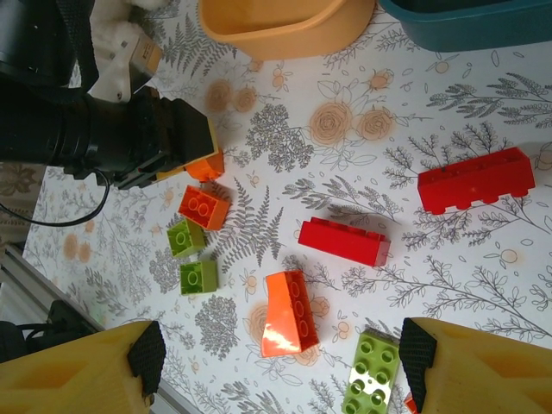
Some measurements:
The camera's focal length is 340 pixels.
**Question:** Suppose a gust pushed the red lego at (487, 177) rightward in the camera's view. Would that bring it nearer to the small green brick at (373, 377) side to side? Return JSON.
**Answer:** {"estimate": "no"}

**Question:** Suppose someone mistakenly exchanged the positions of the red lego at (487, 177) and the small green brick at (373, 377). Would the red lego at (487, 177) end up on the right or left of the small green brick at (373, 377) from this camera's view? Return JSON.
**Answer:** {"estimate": "left"}

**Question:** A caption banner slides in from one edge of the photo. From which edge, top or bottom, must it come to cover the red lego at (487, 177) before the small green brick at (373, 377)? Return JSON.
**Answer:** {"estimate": "top"}

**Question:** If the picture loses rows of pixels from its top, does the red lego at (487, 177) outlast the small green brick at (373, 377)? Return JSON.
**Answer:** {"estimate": "no"}

